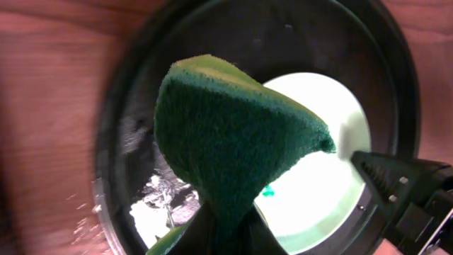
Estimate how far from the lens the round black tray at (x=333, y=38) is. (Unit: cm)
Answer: 24.8 cm
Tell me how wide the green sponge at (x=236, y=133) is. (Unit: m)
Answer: 0.047 m
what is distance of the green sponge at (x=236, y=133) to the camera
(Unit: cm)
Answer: 7.6 cm
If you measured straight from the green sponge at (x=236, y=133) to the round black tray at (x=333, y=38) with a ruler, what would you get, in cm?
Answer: 22.7 cm
